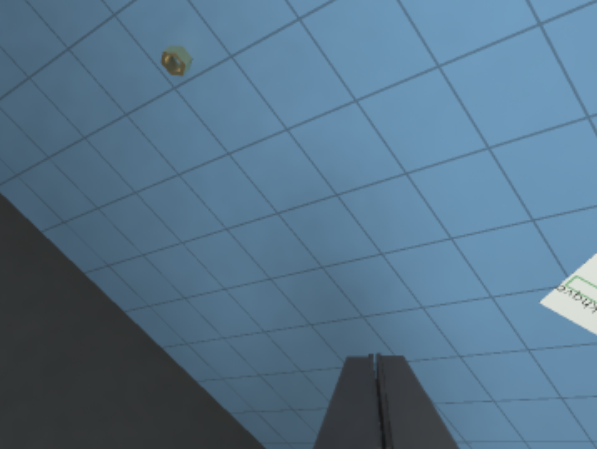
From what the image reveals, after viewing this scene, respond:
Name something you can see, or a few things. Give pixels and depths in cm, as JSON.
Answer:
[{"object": "nut", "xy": [180, 57], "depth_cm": 31.4}]

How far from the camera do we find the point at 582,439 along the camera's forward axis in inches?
16.05

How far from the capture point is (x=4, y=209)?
19.18 inches

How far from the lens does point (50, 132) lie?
16.18 inches

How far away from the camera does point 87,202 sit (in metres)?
0.450
